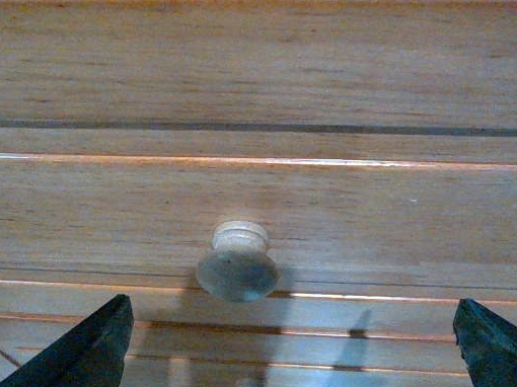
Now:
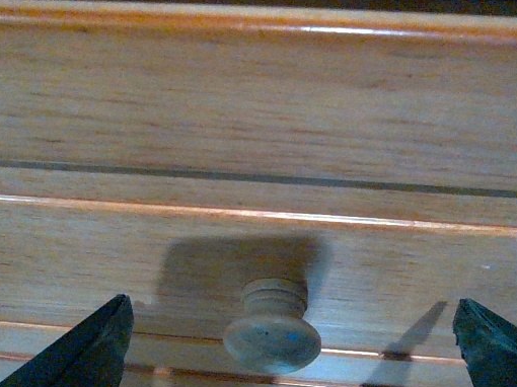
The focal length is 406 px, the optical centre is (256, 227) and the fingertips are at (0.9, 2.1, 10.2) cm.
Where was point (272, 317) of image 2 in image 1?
[234, 249]
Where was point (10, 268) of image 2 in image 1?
[14, 224]
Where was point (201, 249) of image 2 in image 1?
[172, 195]
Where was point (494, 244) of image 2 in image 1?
[414, 178]
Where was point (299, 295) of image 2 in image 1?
[260, 233]
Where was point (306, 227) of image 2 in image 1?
[256, 169]
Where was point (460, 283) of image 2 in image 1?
[395, 217]
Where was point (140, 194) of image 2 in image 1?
[118, 146]
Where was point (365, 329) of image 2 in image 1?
[324, 269]
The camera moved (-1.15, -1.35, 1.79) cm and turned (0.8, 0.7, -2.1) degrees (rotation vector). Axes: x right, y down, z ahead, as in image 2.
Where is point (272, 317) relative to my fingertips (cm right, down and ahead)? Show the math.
Match in image 1: (234, 249)
Lens distortion: small
Without the rotation = (234, 249) rotated by (-0.8, -0.7, 2.1) degrees = (228, 254)
Parallax in y = 254 - 317 = -63 px
Pixels from centre = 254 - 227 = 27 px
Depth = (focal length × move down - pixels from centre × move ahead) / parallax = (406 × (-1.35) - 27 × 1.79) / (-63) = (-548.1 - 48.33) / (-63) = -596.43 / (-63) = 9.5 cm
Right of the camera = (x - centre x) × depth / focal length = (272 - 256) × 9.5 / 406 = 0.4 cm
Down from the camera = (y - centre y) × depth / focal length = (317 - 227) × 9.5 / 406 = 2.1 cm
From the fingertips = (right, down, depth) - fingertips = (0.4, 2.1, 9.5) - (0.9, 2.1, 10.2) = (-0.5, 0.0, -0.7) cm
Between the fingers? yes
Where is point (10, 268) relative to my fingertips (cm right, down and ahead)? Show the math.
Match in image 1: (14, 224)
Lens distortion: small
Without the rotation = (14, 224) rotated by (-0.8, -0.7, 2.1) degrees = (7, 221)
Parallax in y = 221 - 268 = -47 px
Pixels from centre = 221 - 227 = -6 px
Depth = (focal length × move down - pixels from centre × move ahead) / parallax = (406 × (-1.35) - (-6) × 1.79) / (-47) = (-548.1 - (-10.74)) / (-47) = -537.36 / (-47) = 11.4 cm
Right of the camera = (x - centre x) × depth / focal length = (10 - 256) × 11.4 / 406 = -6.9 cm
Down from the camera = (y - centre y) × depth / focal length = (268 - 227) × 11.4 / 406 = 1.2 cm
From the fingertips = (right, down, depth) - fingertips = (-6.9, 1.2, 11.4) - (0.9, 2.1, 10.2) = (-7.8, -0.9, 1.2) cm
Between the fingers? no
